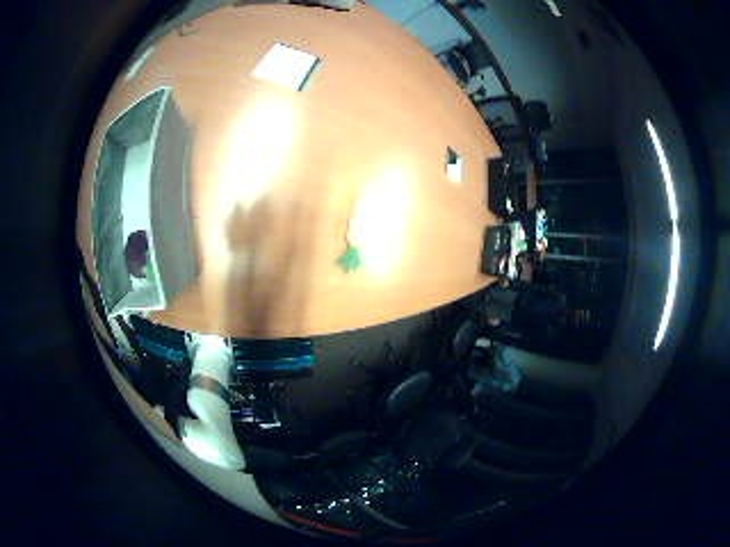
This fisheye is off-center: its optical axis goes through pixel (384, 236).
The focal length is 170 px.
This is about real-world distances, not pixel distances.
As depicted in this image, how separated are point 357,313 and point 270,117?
22.71 inches

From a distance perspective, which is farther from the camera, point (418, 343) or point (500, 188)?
point (418, 343)

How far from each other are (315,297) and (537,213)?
1.886 m

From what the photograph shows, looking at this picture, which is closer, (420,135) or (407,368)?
(420,135)

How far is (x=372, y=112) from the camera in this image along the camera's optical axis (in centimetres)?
47.7

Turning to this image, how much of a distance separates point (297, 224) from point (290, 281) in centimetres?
13.6

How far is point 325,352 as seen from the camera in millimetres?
1151

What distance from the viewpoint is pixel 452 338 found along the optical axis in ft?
4.935

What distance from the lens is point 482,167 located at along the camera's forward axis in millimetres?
1060

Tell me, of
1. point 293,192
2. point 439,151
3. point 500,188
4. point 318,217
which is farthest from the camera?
point 500,188

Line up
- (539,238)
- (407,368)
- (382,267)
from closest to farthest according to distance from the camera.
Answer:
(382,267)
(539,238)
(407,368)

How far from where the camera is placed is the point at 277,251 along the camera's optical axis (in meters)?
0.339

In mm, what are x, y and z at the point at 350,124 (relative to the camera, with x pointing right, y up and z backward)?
(-102, 314, -431)

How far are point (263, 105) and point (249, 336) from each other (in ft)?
1.801

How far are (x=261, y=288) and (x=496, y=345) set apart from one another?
2.392 metres

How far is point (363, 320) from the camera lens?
1.620 ft

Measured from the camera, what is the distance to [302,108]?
34.2cm

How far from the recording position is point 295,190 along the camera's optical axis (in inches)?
14.11

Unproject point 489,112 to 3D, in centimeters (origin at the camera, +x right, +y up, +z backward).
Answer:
(186.5, 215.9, -230.9)

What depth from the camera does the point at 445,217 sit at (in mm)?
750

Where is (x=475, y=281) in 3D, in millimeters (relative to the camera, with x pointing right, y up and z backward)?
(612, -329, -1043)

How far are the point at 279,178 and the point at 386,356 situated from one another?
75.76 inches

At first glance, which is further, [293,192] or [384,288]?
[384,288]
